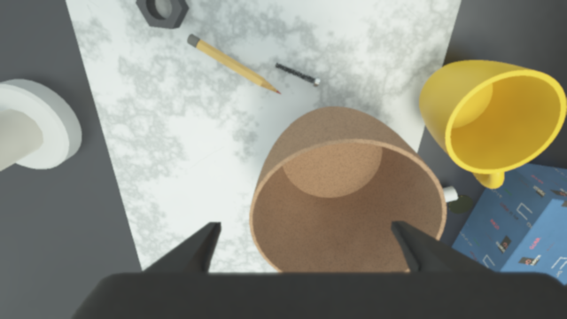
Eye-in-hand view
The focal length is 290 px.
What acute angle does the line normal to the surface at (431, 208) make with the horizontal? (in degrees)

1 degree

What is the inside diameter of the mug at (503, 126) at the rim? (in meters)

0.069 meters

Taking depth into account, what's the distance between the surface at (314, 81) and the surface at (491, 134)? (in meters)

0.157 meters

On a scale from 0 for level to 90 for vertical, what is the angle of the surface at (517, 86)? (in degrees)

85 degrees

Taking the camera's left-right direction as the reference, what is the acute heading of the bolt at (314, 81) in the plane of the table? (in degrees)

22 degrees

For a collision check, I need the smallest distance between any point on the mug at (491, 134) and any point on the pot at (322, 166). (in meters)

0.020 meters

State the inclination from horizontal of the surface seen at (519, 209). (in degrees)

90 degrees

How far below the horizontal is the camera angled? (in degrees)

61 degrees

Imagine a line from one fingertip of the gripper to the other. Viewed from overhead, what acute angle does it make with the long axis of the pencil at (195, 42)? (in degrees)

32 degrees

